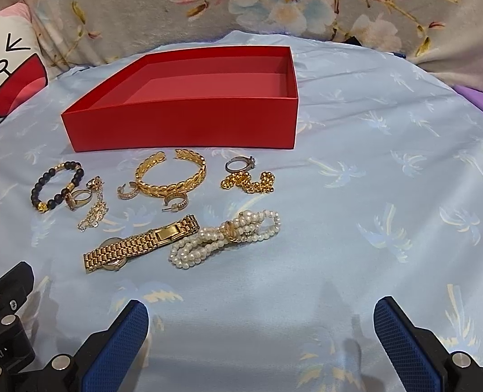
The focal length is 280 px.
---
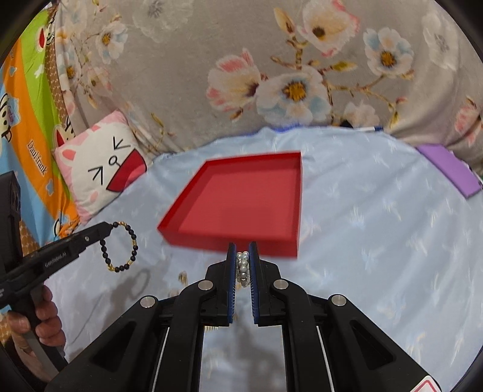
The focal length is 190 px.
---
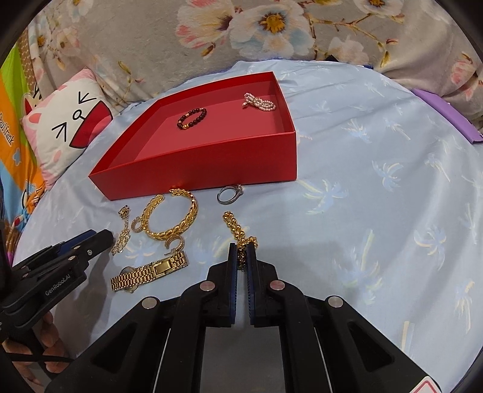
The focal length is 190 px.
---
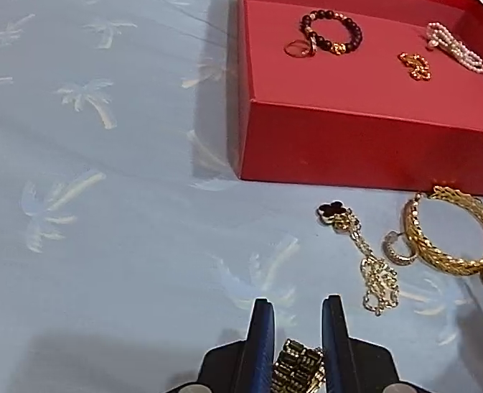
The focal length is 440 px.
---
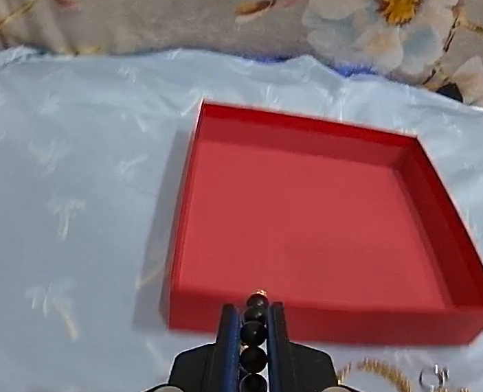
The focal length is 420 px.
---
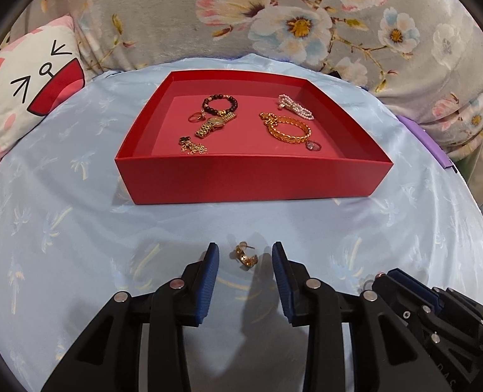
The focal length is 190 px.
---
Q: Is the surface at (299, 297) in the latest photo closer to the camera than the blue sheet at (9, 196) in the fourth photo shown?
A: Yes.
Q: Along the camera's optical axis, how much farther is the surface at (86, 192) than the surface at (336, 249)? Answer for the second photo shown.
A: 0.236 m.
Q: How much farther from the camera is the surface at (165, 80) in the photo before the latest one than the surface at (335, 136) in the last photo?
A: 0.269 m.
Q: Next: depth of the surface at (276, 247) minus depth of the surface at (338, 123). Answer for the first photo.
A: -0.125 m.
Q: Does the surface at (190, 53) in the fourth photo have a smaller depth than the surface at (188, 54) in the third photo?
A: Yes.
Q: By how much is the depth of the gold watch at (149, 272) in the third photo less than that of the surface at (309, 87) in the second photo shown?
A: 0.302 m.
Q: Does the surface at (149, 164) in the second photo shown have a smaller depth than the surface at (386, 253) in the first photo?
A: No.
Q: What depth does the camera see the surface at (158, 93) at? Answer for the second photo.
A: 0.503 m.
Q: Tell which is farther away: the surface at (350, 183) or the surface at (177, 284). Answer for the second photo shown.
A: The surface at (350, 183).
